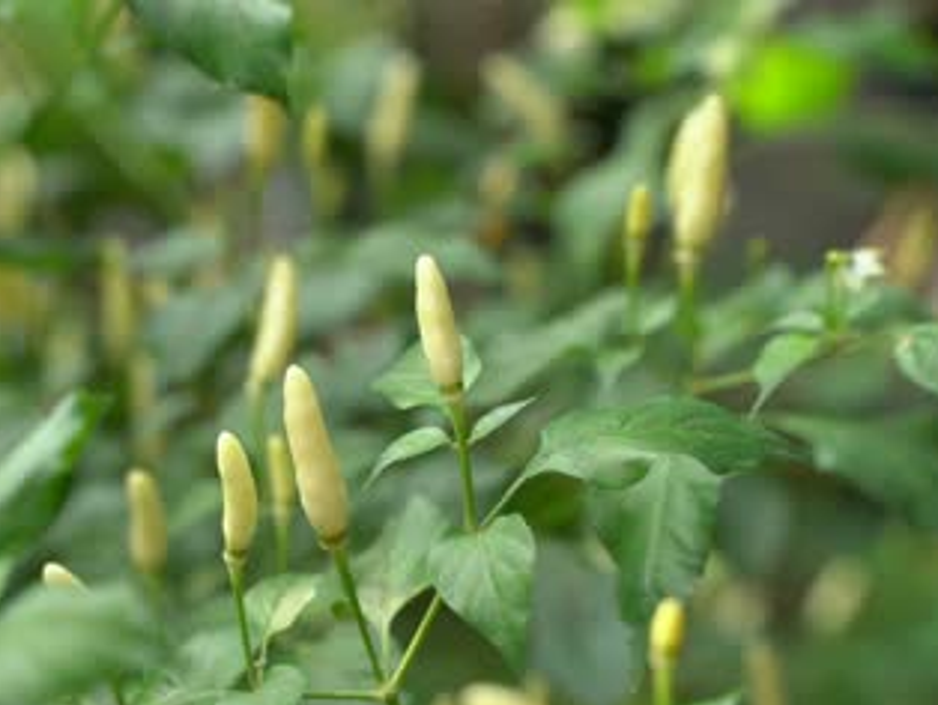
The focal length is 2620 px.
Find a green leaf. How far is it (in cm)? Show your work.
Position in the image: (649, 440)
Opposite edges: (536, 455), (772, 434)
Size in pixels = sqrt((772 - 536)**2 + (455 - 434)**2) = 237 px
Real size ~ 4.5 cm
Distance from the camera = focal length * real size / size in pixels = 2620 * 4.5 / 237 = 49.7 cm
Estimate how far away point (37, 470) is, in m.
0.473
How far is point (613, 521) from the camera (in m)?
0.510
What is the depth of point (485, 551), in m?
0.485
